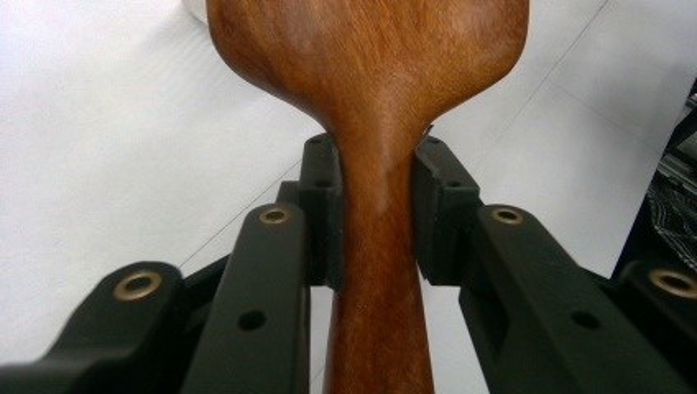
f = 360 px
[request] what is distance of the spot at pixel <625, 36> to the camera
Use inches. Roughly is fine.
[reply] roughly 14 inches
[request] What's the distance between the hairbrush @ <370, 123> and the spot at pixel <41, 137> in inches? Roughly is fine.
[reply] roughly 9 inches
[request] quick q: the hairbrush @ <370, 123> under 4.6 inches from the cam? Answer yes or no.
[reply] yes
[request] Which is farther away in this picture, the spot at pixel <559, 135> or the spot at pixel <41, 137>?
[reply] the spot at pixel <559, 135>
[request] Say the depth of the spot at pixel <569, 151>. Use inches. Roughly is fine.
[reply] roughly 11 inches
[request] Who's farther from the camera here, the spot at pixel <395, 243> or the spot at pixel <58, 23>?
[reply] the spot at pixel <58, 23>
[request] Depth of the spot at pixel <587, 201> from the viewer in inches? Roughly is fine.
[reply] roughly 10 inches
